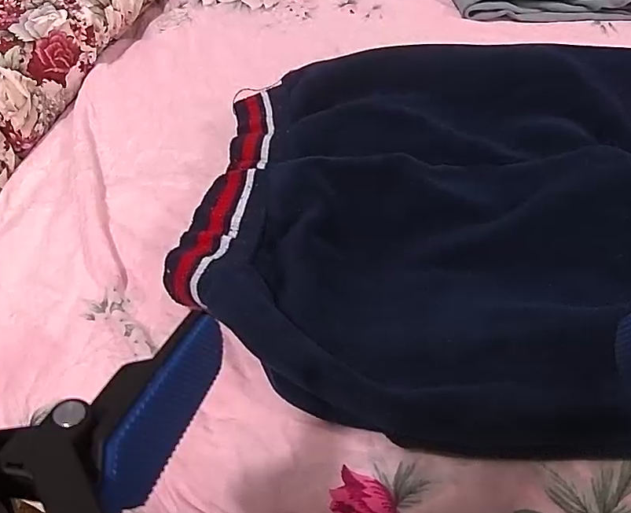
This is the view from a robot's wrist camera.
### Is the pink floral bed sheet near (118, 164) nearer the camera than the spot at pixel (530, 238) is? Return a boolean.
False

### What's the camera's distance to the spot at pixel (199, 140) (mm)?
382

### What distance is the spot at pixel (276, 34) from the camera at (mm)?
487

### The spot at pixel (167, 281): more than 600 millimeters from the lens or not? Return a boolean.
False

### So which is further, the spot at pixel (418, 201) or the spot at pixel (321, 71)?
spot at pixel (321, 71)

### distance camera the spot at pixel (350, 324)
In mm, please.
230

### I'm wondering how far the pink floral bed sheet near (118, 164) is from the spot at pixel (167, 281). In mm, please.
180

